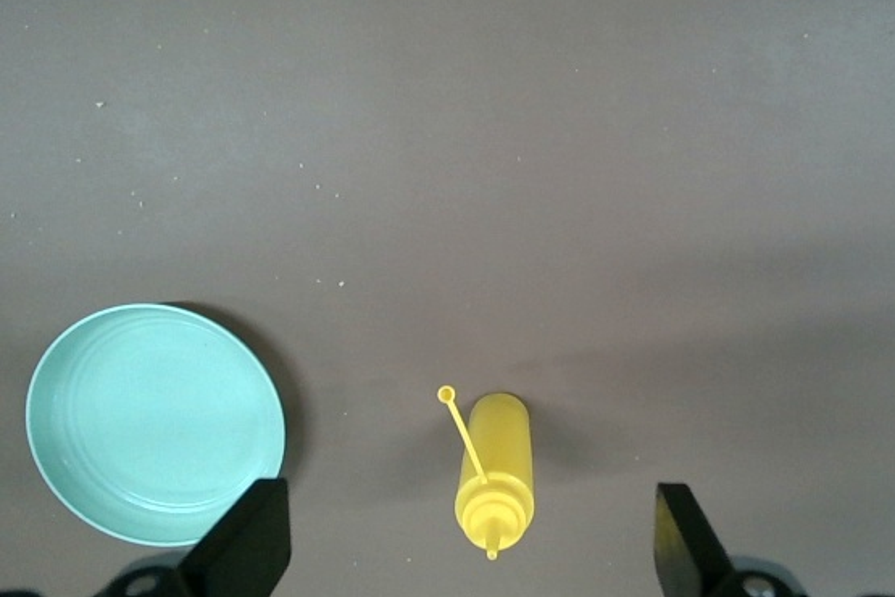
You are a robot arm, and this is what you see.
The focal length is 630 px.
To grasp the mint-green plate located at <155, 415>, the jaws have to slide left.
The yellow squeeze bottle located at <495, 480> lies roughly 21.7 cm from the fingertips.
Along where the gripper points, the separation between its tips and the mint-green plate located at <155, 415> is 32.9 cm.
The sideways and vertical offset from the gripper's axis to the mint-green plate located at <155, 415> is 28.0 cm to the left and 9.7 cm down.
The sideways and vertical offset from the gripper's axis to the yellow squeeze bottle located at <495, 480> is 0.2 cm to the left and 8.9 cm down.
